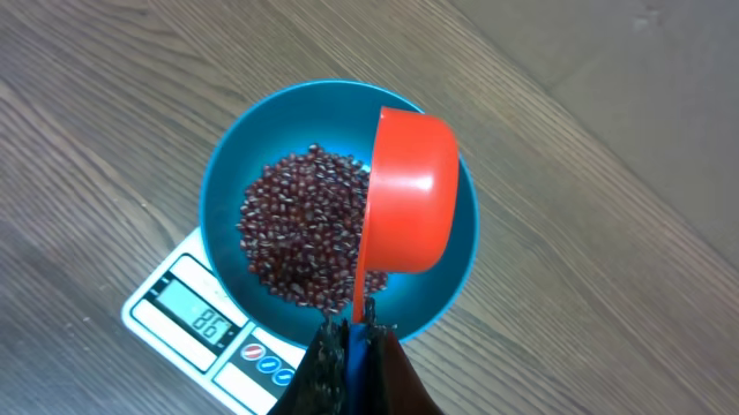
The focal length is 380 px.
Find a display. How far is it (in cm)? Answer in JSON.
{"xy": [178, 299], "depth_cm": 26.2}
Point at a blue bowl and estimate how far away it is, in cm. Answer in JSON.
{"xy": [321, 111], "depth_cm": 26.1}
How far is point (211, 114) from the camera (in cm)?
32.0
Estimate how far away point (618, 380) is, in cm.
35.6
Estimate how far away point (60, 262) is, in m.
0.26
